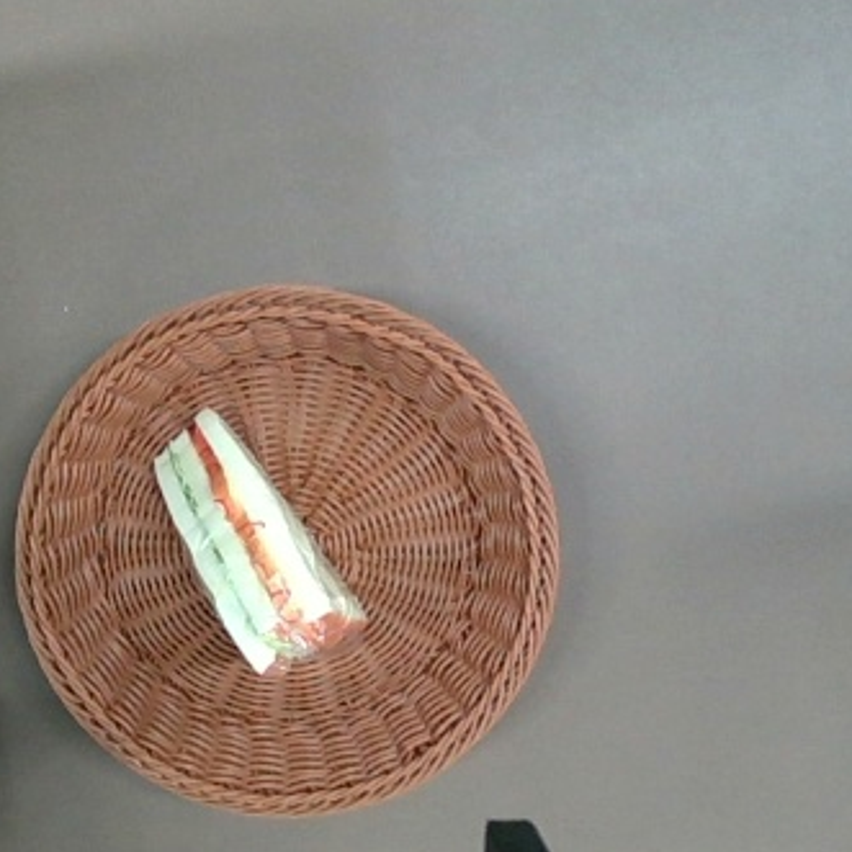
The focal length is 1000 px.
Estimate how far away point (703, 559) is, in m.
0.60
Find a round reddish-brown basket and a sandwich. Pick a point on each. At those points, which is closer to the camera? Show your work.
Round reddish-brown basket: pixel (431, 644), depth ≈ 58.9 cm
Sandwich: pixel (253, 544), depth ≈ 49.3 cm
Depths: 49.3 < 58.9
Answer: sandwich
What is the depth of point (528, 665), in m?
0.55
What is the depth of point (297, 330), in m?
0.53
